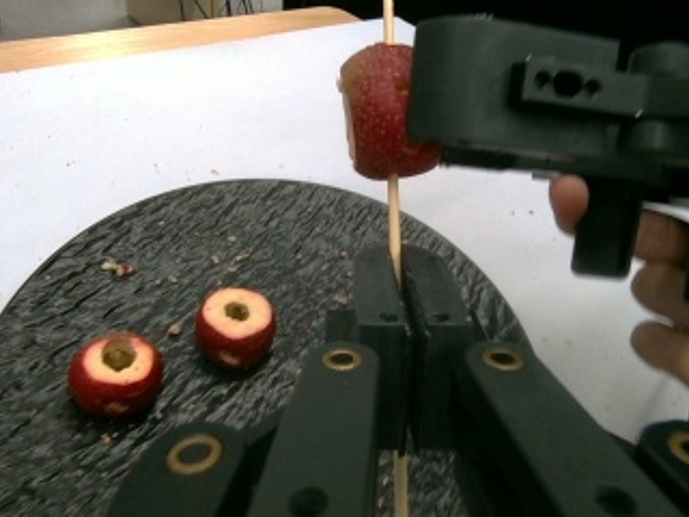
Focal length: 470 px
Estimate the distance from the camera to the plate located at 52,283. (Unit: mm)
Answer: 183 mm
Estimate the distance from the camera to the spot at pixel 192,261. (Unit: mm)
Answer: 214 mm
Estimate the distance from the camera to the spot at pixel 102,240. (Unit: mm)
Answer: 203 mm
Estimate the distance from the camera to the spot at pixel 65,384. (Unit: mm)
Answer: 162 mm
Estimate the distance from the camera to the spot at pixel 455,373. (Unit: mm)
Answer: 74 mm
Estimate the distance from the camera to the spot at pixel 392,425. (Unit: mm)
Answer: 79 mm
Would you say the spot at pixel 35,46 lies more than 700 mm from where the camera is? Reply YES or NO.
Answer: NO
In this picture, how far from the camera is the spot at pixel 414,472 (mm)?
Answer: 166 mm
